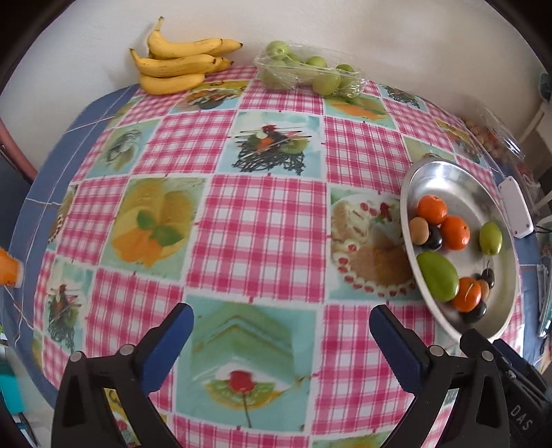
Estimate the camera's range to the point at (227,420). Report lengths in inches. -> Depth: 5.1 in.
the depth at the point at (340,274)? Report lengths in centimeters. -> About 18.1 cm.
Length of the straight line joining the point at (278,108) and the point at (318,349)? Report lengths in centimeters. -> Close to 30.1 cm.
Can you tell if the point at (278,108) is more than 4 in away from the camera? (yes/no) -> Yes.
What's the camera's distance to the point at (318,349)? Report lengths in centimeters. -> Its depth is about 15.7 cm.
